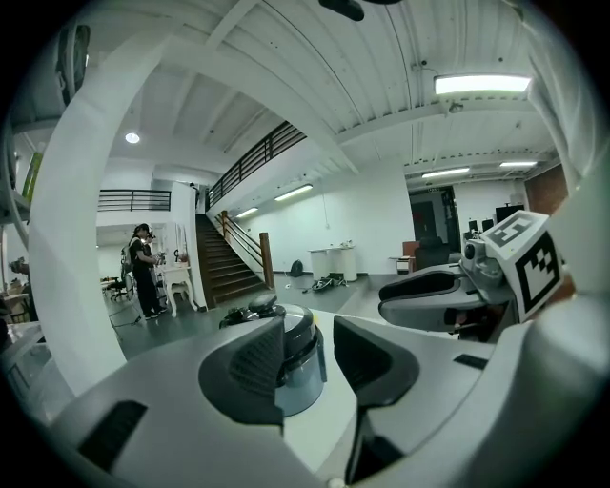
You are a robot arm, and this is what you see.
Depth of point (x=292, y=237) from the viewer? No need to be exact. Tell me briefly. Answer: I'd estimate 4.3 meters.
Tell me by how much point (x=215, y=285) is farther from the camera than point (x=188, y=208). No need to be exact. Tell me briefly. Answer: Around 0.6 meters deeper.
Report the depth value at point (x=194, y=193). No need to be exact. Tell me briefly. Answer: Depth: 2.0 meters.
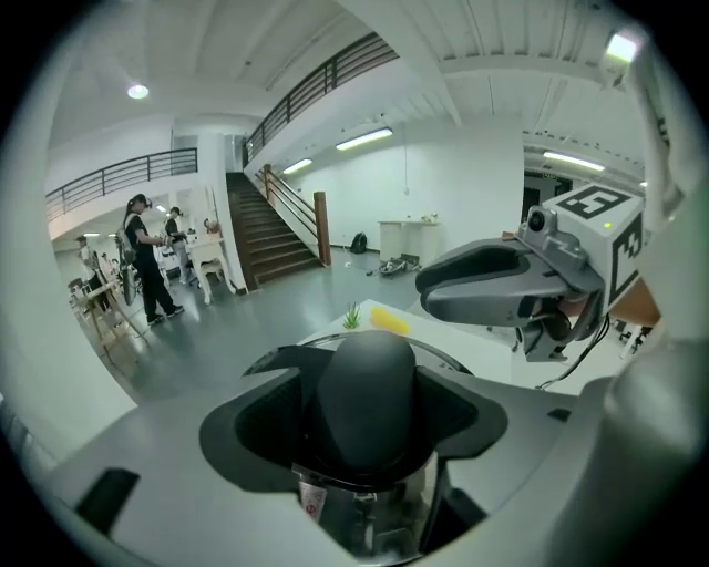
Depth of the staircase at (x=266, y=233) from the viewer? No need to be exact. Tell me briefly. Answer: I'd estimate 2.9 meters.
Tell me by how much point (x=266, y=152) is farther from the camera than point (x=216, y=266). No need to be exact. Tell me briefly. Answer: Around 1.1 meters deeper.
Report the depth value at point (x=330, y=133). No need to be exact. Tell me briefly. Answer: Depth: 2.6 meters.
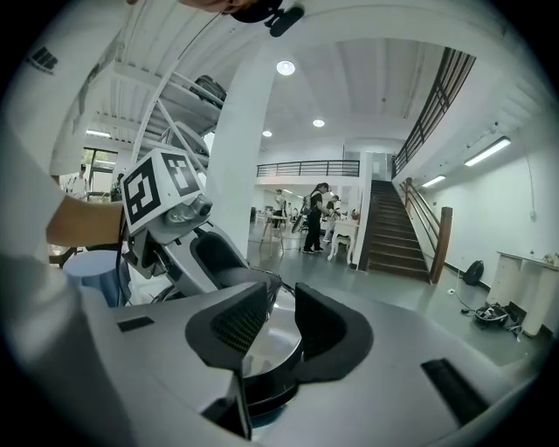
Depth of point (x=298, y=108) from the viewer? No need to be exact. Tell me briefly. Answer: I'd estimate 5.3 meters.
Tell me by how much point (x=269, y=110) is farther from the camera than point (x=368, y=234). No need to be exact. Tell me briefly. Answer: Around 3.5 meters deeper.
Report the depth value at point (x=279, y=134). No need to be exact. Tell me briefly. Answer: Depth: 6.9 meters.
